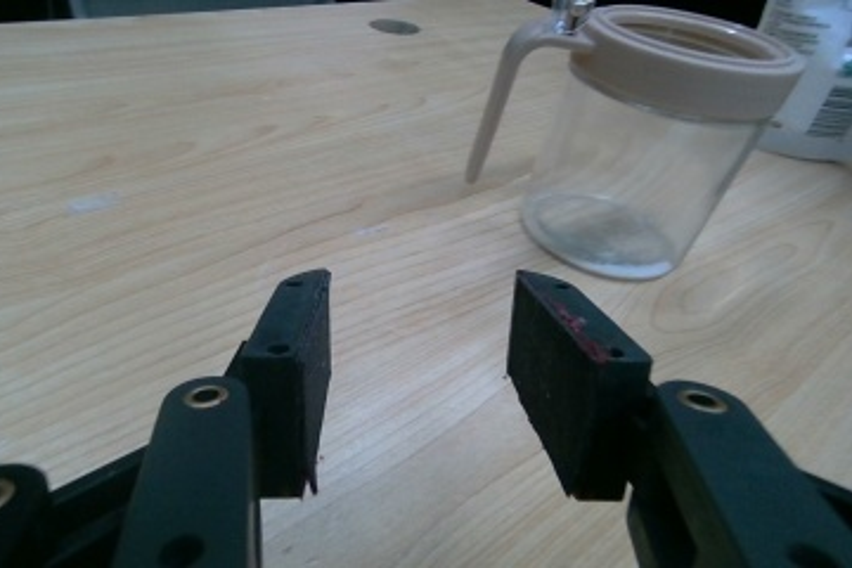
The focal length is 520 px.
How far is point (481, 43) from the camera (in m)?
0.48
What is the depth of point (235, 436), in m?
0.06
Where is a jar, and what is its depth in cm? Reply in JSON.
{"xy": [637, 152], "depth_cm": 19.4}
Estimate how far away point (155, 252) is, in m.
0.21
